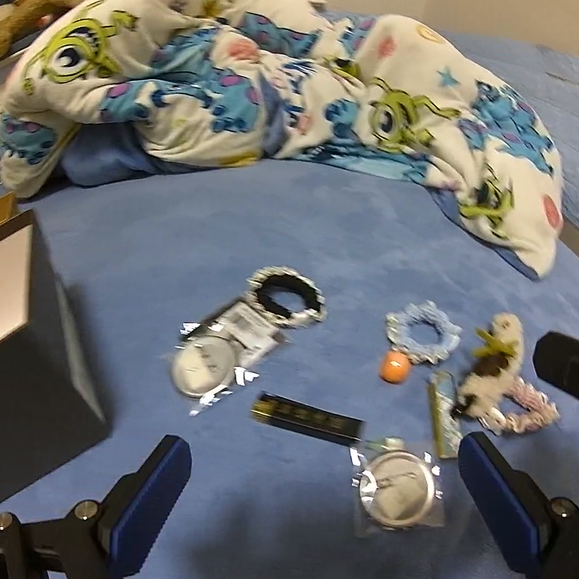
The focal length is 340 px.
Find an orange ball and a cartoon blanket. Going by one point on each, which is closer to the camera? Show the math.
Orange ball: at (394, 368), depth ≈ 25.7 cm
Cartoon blanket: at (279, 75), depth ≈ 51.2 cm
Comparison: 25.7 < 51.2
Closer: orange ball
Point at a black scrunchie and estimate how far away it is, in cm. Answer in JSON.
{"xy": [286, 300], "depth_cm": 31.9}
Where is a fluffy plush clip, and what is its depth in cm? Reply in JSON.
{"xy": [492, 365], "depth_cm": 23.1}
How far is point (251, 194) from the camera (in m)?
0.486
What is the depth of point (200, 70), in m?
0.476
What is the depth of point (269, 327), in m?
0.287
